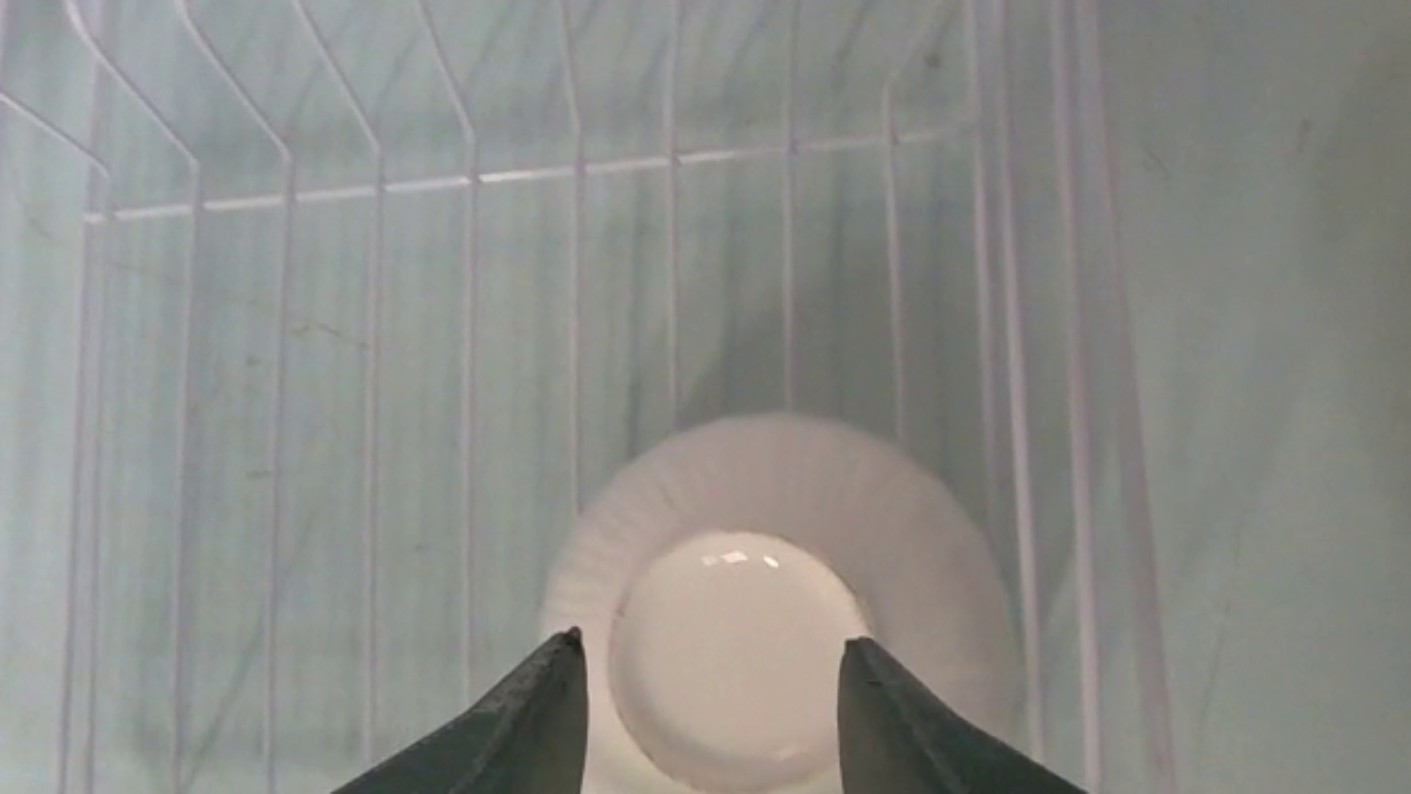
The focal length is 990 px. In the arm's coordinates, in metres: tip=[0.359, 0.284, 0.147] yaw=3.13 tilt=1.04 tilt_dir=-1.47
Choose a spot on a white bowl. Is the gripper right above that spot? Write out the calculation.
White bowl: pixel (769, 542)
Where the gripper would land: (755, 662)
Error right in the image ≈ 0.004 m
Error up in the image ≈ 0.023 m
Image right, in the arm's axes = (cos(yaw), sin(yaw)) = (cos(3.13), sin(3.13)) = (-1.000, 0.012)
Image up, in the arm's axes = (-sin(yaw), cos(yaw)) = (-0.012, -1.000)
Move = error right × image right + error up × image up = 0.004 × (-1.000, 0.012) + 0.023 × (-0.012, -1.000) = (-0.004, -0.023) m
Goal = tip + move = (0.359, 0.284) + (-0.004, -0.023) = (0.355, 0.261) m
Distance to move = √((-0.004)² + (-0.023)²) = 0.023 m
Lined up (within 0.02 m)? 0.023 ≥ 0.02, so no
